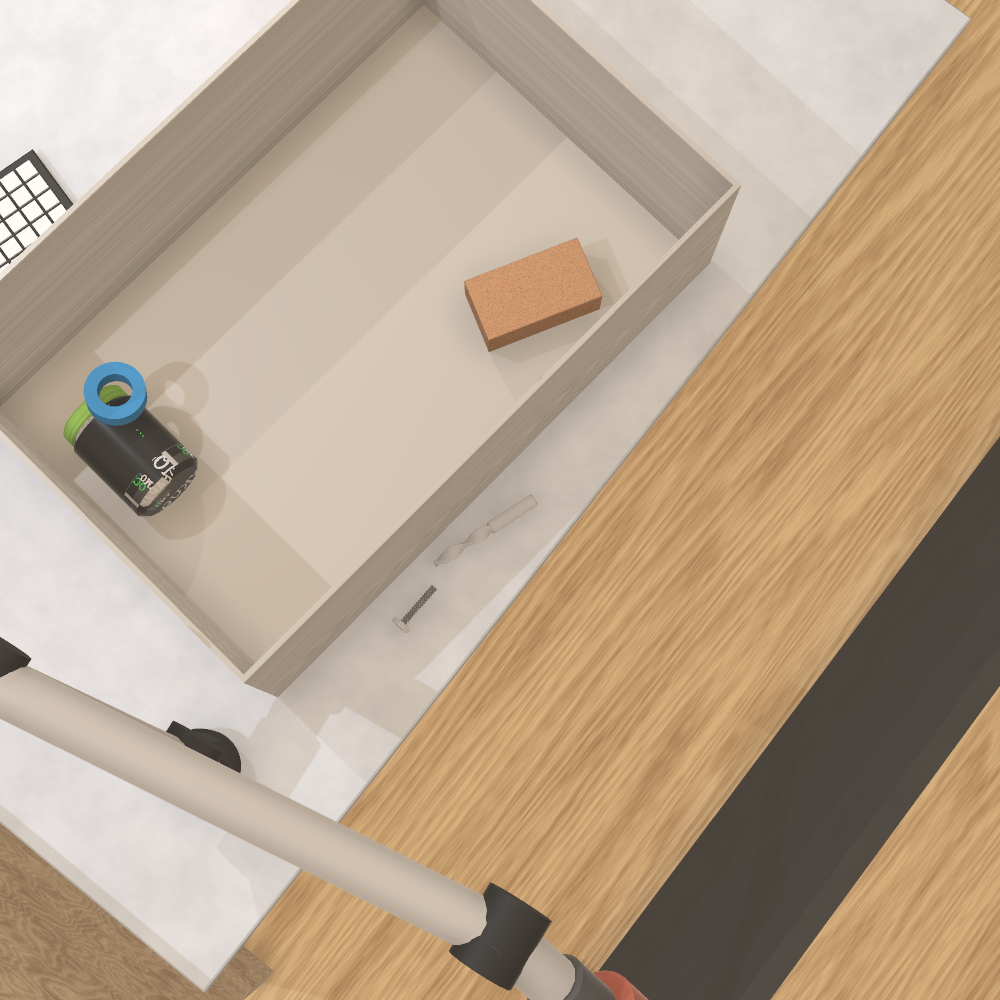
Please report the distance between the lens and the box at (533, 294).
Options: 11.5 feet | 5.3 feet | 24.8 feet
5.3 feet
When you look at this photo, can you tell me which of the two, the spot at pixel (650, 495) or the jar at (132, 455), is positioned farther away from the camera that took it?
Options: the spot at pixel (650, 495) | the jar at (132, 455)
the spot at pixel (650, 495)
Distance of the spot at pixel (330, 117) from the lens?
Options: 1.8 feet | 5.6 feet | 3.2 feet
5.6 feet
How far off is the spot at pixel (509, 264) from whoever took this picture?
Options: 5.3 feet | 2.7 feet
5.3 feet
ok so the spot at pixel (325, 106) and the spot at pixel (606, 957), which one is further away from the camera in this shot
Options: the spot at pixel (325, 106) | the spot at pixel (606, 957)
the spot at pixel (606, 957)
What's the as-the-crow-flies distance from the jar at (132, 455) to the spot at pixel (325, 106)?
Options: 3.0 feet | 0.6 feet | 1.4 feet | 0.3 feet
1.4 feet
Camera-to-spot at pixel (570, 396) range?
Options: 3.0 feet | 5.3 feet
5.3 feet
